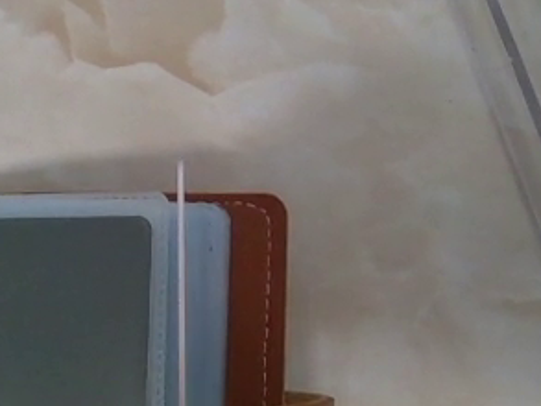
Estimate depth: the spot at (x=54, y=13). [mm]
170 millimetres.
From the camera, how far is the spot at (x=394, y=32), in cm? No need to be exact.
17 centimetres.
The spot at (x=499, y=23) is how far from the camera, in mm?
174 millimetres.
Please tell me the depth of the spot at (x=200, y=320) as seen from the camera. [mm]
148 millimetres.
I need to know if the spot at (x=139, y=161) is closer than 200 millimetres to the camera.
Yes.
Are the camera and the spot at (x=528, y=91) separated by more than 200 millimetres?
No.
